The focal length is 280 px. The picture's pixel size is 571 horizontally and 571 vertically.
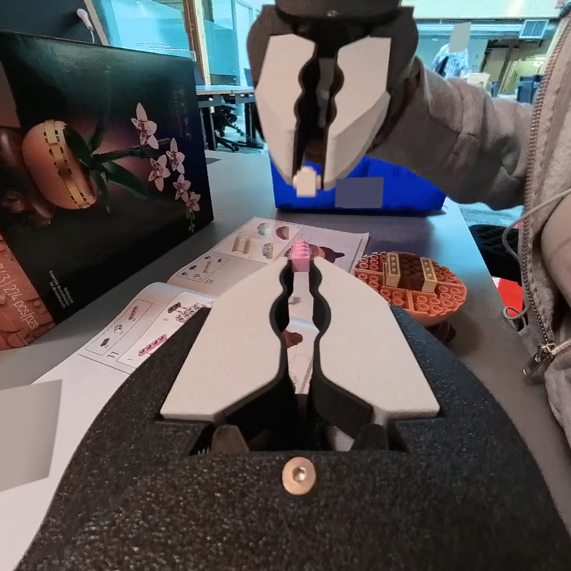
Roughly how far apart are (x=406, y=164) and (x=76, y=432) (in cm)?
31.4

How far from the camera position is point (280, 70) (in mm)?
141

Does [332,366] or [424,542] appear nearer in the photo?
[424,542]

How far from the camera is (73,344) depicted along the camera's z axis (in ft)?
0.744

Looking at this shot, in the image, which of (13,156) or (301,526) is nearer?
(301,526)

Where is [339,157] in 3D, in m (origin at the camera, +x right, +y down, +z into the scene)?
(0.025, -0.058, 0.124)

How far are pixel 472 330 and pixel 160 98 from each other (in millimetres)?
366

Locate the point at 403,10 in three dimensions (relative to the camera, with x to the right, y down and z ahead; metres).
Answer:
(0.067, -0.153, 0.150)

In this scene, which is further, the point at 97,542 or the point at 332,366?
the point at 332,366

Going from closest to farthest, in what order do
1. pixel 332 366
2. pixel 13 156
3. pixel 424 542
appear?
1. pixel 424 542
2. pixel 332 366
3. pixel 13 156

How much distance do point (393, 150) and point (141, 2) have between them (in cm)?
591.8

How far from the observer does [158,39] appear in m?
4.327

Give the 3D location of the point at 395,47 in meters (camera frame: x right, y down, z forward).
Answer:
(0.057, -0.122, 0.139)

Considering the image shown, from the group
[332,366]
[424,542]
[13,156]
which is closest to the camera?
[424,542]

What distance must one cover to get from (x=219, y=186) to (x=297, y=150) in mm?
478

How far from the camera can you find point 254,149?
13.286 feet

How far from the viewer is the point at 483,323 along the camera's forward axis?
0.800 ft

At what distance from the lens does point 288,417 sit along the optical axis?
6.87 inches

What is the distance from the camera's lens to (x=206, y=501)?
1.90 inches

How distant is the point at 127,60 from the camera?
0.245m

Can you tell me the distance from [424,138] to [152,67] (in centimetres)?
25.7

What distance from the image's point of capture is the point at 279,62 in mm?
143

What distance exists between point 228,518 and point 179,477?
1.1cm
